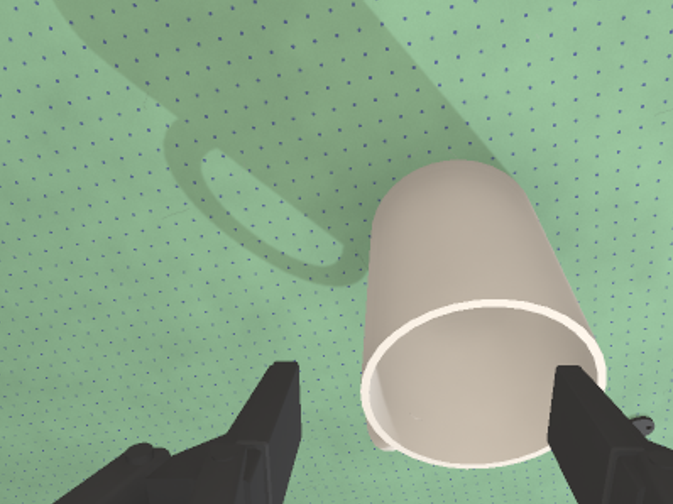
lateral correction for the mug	Right
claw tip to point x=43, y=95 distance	0.23 m
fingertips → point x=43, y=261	0.26 m
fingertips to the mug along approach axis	0.12 m
